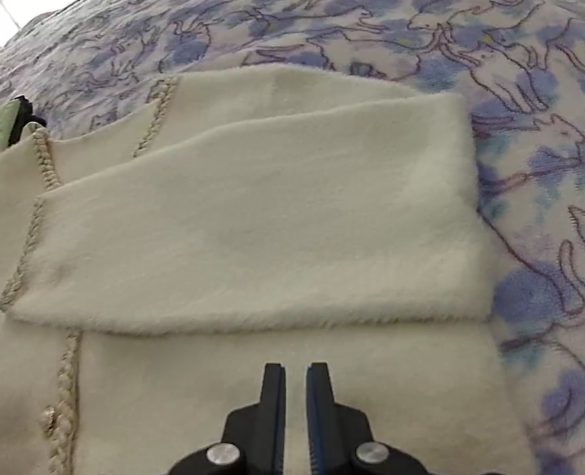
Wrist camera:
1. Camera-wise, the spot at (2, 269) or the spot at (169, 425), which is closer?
the spot at (169, 425)
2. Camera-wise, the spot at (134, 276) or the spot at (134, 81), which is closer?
the spot at (134, 276)
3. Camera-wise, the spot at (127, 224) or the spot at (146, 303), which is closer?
the spot at (146, 303)
